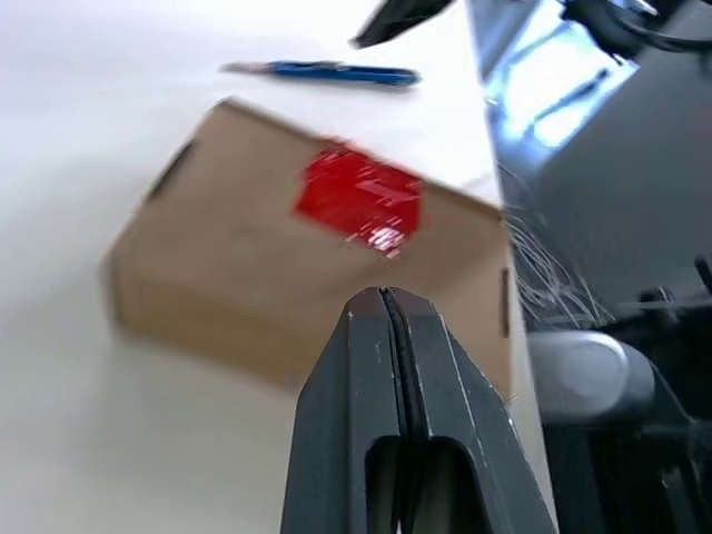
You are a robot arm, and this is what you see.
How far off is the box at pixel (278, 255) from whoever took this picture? 155 mm.
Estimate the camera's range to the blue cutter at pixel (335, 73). 293 mm.
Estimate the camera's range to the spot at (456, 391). 62 mm.
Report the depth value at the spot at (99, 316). 167 mm.
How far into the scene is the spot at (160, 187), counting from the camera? 164 mm.
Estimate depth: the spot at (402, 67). 321 mm.
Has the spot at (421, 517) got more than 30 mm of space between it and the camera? Yep.
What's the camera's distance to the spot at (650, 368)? 377 mm.
